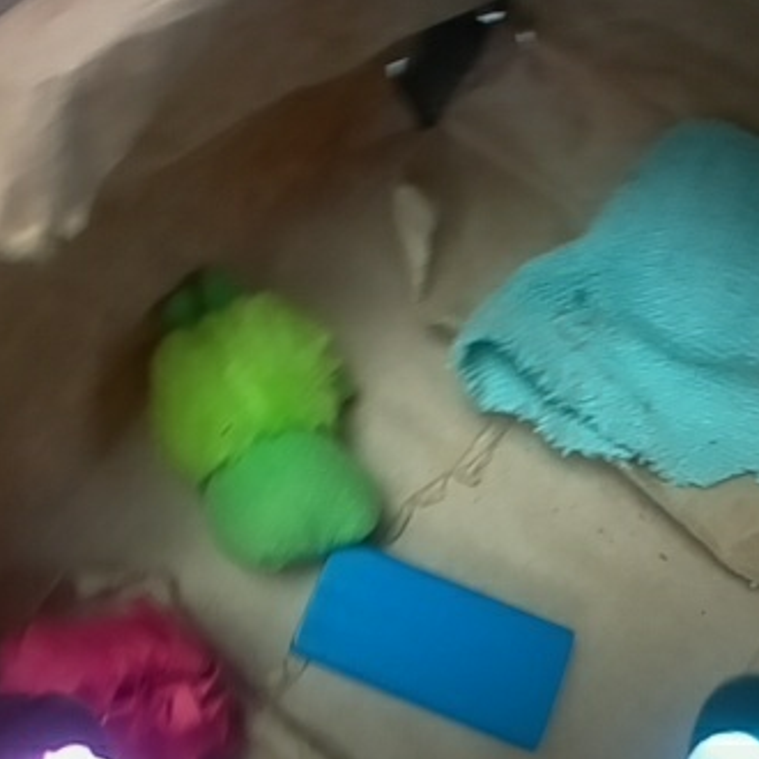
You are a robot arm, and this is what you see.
- 3D distance between the blue block located at (385,624) and the blue cloth located at (744,279): 118 mm
- the blue block located at (385,624) width across: 29 mm
- the blue block located at (385,624) tip-to-tip length: 61 mm
